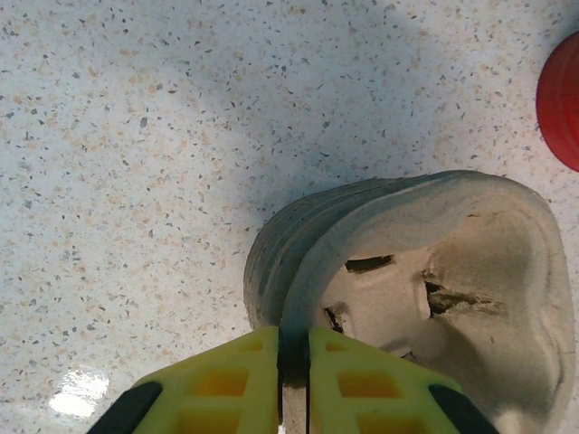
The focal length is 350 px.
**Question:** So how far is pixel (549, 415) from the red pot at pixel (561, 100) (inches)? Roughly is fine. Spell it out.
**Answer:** Seven inches.

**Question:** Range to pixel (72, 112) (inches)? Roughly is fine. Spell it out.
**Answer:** Seven inches.

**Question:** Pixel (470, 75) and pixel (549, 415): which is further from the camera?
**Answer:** Pixel (470, 75).

